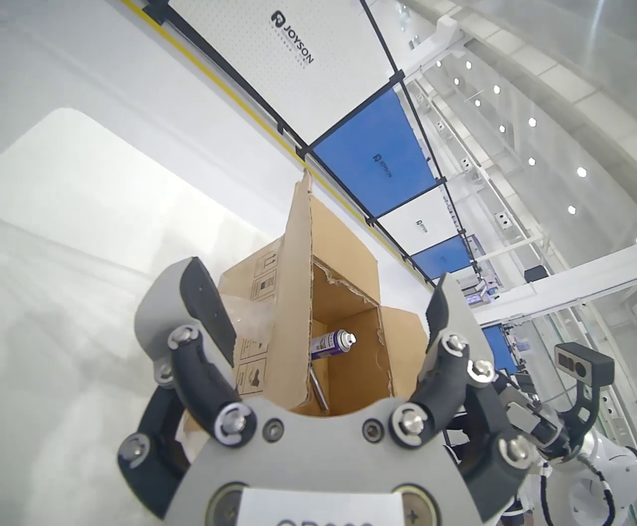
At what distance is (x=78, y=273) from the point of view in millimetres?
271

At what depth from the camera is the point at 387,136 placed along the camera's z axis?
2.449 m

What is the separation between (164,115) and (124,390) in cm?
151.9

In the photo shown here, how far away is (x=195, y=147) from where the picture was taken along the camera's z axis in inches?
53.26

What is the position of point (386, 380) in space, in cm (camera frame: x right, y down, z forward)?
(12.0, 22.7, 45.7)

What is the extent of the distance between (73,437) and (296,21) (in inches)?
92.25

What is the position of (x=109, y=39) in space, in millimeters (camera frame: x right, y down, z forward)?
(-1143, -1184, 1117)

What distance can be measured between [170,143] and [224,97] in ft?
2.866

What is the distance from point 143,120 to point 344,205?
223.5cm

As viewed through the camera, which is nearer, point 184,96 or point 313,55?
point 184,96

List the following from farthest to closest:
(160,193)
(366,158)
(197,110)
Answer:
(366,158)
(197,110)
(160,193)

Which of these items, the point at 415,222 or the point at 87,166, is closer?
the point at 87,166

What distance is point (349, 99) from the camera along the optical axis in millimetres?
2102

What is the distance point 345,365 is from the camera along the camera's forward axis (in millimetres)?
529

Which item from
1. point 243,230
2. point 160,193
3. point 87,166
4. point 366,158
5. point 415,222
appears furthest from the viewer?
point 415,222

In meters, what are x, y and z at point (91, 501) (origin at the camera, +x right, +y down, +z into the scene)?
(-0.228, 0.231, 0.200)

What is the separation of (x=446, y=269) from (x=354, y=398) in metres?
5.245

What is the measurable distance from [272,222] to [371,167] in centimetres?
164.9

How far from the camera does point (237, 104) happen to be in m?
1.908

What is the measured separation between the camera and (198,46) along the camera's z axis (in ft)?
5.492

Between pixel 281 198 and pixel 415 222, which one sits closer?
pixel 281 198

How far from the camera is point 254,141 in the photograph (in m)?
1.906

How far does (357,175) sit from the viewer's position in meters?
2.844
